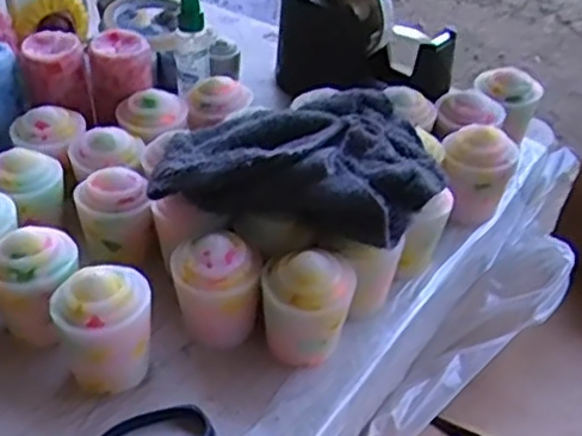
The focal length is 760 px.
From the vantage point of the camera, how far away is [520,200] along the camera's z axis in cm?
67.4

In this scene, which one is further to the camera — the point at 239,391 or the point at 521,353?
the point at 521,353

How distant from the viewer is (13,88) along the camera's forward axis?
0.623 m

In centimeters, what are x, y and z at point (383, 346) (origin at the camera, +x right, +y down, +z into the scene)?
(6.3, 8.8, 52.0)

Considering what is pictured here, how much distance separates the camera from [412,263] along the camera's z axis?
554 millimetres

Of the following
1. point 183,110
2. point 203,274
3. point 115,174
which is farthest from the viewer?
point 183,110

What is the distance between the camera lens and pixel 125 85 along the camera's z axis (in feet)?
2.075

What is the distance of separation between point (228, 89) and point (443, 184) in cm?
21.0

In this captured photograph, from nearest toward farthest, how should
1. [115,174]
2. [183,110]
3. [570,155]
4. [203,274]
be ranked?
1. [203,274]
2. [115,174]
3. [183,110]
4. [570,155]

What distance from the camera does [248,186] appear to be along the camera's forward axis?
487 millimetres

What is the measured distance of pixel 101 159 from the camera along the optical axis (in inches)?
22.58

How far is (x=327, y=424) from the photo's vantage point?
0.461 m

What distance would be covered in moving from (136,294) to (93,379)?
0.060 metres

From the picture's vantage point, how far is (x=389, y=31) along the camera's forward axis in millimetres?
678

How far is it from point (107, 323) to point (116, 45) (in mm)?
293

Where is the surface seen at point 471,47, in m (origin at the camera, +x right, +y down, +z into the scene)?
(0.564, -0.534, 2.438)

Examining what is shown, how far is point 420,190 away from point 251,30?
1.446ft

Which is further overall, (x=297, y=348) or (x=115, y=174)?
(x=115, y=174)

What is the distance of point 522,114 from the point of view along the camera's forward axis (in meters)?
0.676

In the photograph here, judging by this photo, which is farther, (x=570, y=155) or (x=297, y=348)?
(x=570, y=155)

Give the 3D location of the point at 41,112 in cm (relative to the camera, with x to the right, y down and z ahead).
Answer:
(-19.5, -8.2, 59.3)

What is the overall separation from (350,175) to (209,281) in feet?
0.369

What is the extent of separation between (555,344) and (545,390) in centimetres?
6.2
